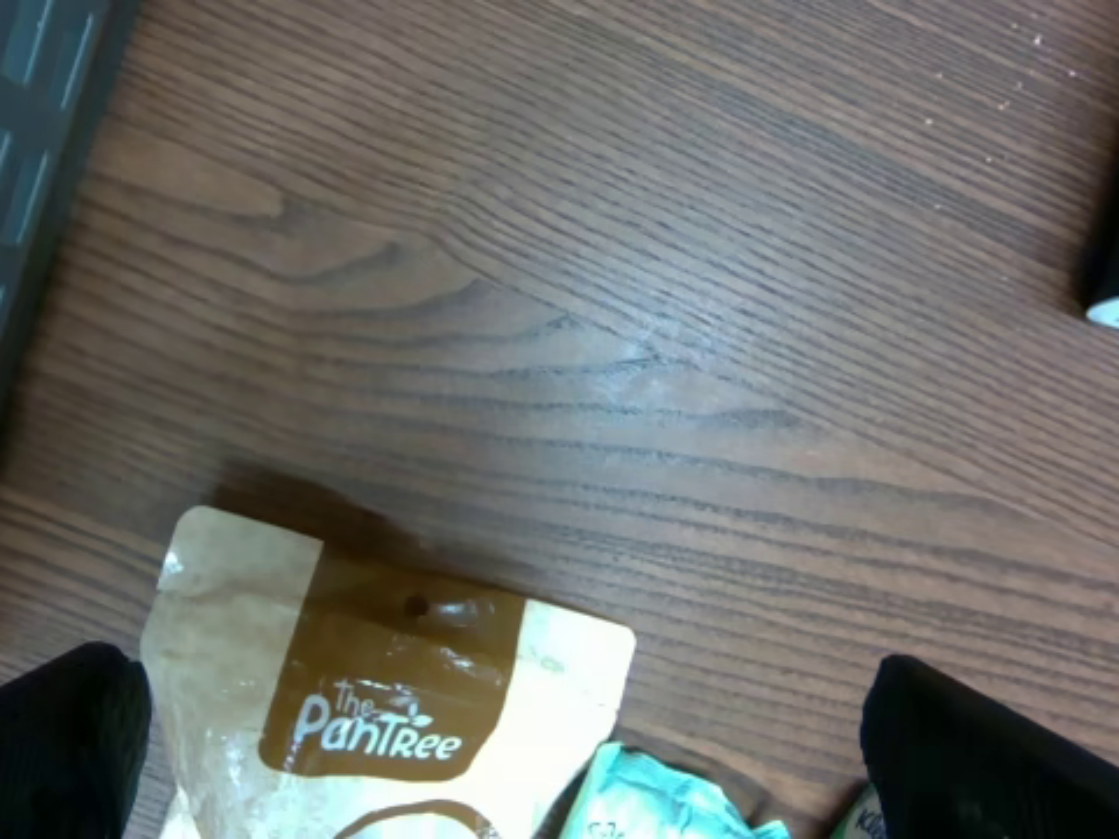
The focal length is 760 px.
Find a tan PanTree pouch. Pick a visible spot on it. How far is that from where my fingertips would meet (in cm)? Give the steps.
Where the fingertips would meet: at (489, 688), depth ≈ 9.5 cm
Tan PanTree pouch: at (388, 698), depth ≈ 22.6 cm
Ahead = object depth - fingertip depth = 22.6 - 9.5 = 13.1 cm
Right of the fingertips ≈ -3.2 cm
Down from the fingertips ≈ 4.9 cm
Total distance = √(ahead² + right² + down²) = √(13.1² + (-3.2)² + 4.9²) = 14.3 cm
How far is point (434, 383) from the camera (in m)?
0.251
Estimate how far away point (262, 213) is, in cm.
24.2
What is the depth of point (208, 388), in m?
0.247
